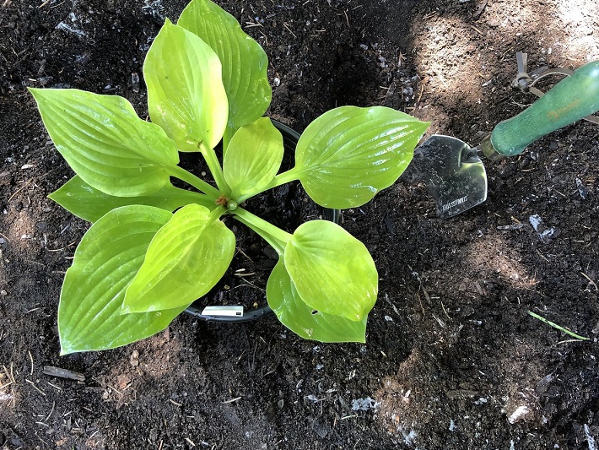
- Estimate how far from the lens the black plastic pot is. Answer in m.
= 0.699
- Tell me the distance from the viewpoint to point (49, 34). Answer in m.
= 0.803
- I want to know how far the black plastic pot at (263, 310) is from the small stick at (556, 326). Answer in m.
= 0.375
- What's the distance from my viewpoint to the green leaf at (104, 202) in m?
= 0.637
- What's the range from the camera to the garden trowel in m?
= 0.618
